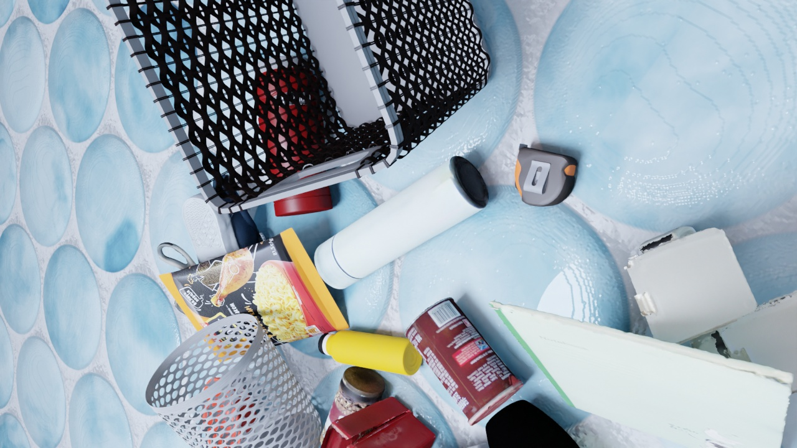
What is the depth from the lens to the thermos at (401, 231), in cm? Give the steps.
Edge pixels: (321, 277), (481, 175)
Real size across the view ~ 22.3 cm
Apparent size = sqrt((481 - 321)**2 + (277 - 175)**2) = 190 px
Focal length ~ 570 px
Distance = focal length * real size / apparent size = 570 * 22.3 / 190 = 66.9 cm
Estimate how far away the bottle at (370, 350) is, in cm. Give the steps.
Edge pixels: (318, 341), (422, 359)
Real size across the view ~ 13.3 cm
Apparent size = sqrt((422 - 318)**2 + (359 - 341)**2) = 106 px
Distance = focal length * real size / apparent size = 570 * 13.3 / 106 = 71.5 cm
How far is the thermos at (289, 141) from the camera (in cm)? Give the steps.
Edge pixels: (284, 67), (300, 214)
Real size across the view ~ 19.9 cm
Apparent size = sqrt((300 - 284)**2 + (214 - 67)**2) = 148 px
Distance = focal length * real size / apparent size = 570 * 19.9 / 148 = 76.6 cm
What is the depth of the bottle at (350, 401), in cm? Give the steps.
Edge pixels: (354, 366), (323, 447)
Real size across the view ~ 11.2 cm
Apparent size = sqrt((354 - 323)**2 + (447 - 366)**2) = 87 px
Distance = focal length * real size / apparent size = 570 * 11.2 / 87 = 73.4 cm
